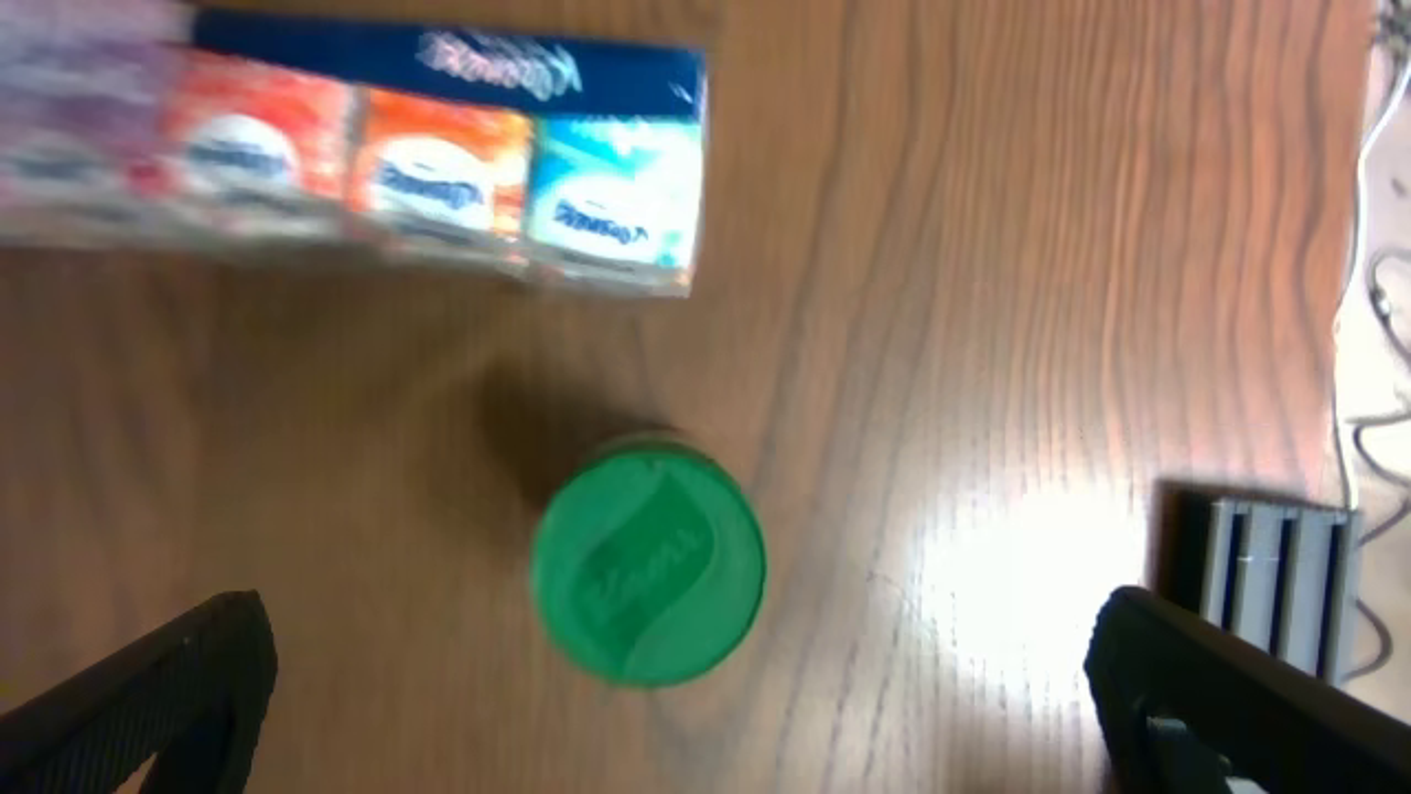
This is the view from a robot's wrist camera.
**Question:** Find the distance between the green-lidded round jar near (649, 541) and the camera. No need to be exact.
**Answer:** Roughly 19 cm.

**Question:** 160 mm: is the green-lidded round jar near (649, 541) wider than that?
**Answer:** Nope.

